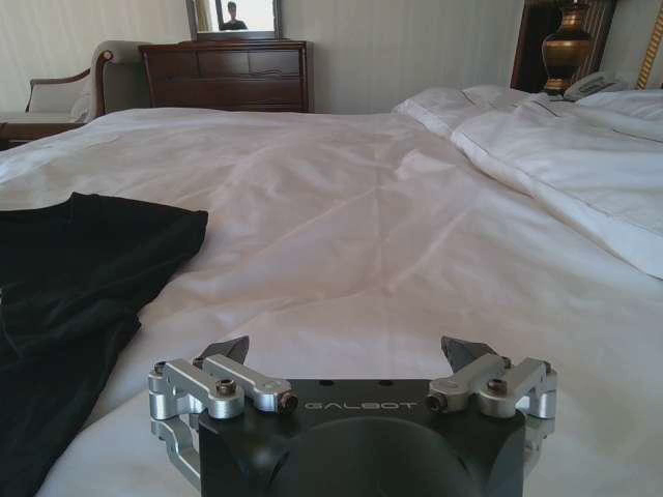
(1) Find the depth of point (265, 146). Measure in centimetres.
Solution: It's 89.0 centimetres away.
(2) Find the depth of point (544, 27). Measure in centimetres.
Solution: It's 283.4 centimetres away.
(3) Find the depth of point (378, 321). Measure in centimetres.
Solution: It's 32.9 centimetres away.
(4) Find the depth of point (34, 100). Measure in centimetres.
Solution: It's 330.6 centimetres away.
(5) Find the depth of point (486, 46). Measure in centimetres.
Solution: It's 305.0 centimetres away.
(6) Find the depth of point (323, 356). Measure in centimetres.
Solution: It's 29.3 centimetres away.
